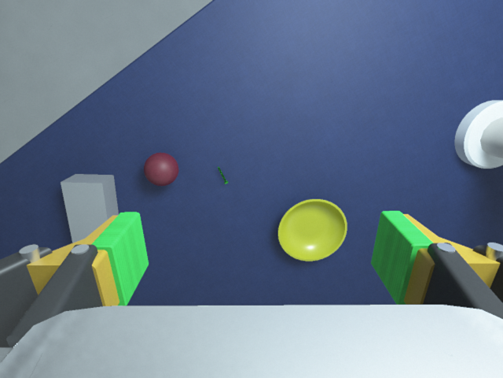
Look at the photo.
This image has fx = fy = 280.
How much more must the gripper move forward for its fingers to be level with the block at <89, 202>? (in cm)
The block at <89, 202> is 22.5 cm ahead.
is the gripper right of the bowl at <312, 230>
no
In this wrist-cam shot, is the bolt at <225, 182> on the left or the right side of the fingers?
Easy: left.
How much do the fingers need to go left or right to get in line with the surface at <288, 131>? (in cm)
Best guess: 4.7 cm right.
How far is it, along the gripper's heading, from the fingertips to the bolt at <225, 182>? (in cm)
About 26.3 cm along the axis.
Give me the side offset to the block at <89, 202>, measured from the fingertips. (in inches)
8.3 in left.
